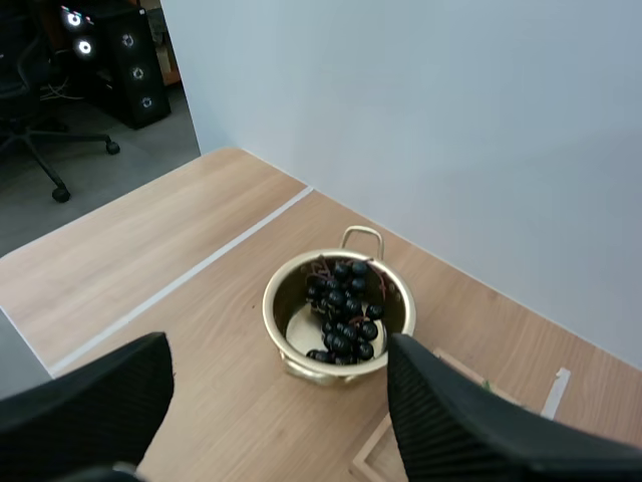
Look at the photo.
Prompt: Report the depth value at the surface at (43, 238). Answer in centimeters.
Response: ~57.0 centimeters

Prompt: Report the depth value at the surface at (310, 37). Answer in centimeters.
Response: ~50.6 centimeters

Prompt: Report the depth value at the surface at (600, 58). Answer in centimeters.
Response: ~32.4 centimeters

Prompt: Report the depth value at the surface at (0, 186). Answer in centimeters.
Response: ~163.2 centimeters

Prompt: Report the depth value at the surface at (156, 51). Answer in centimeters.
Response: ~202.5 centimeters

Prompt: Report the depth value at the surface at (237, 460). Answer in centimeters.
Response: ~37.7 centimeters

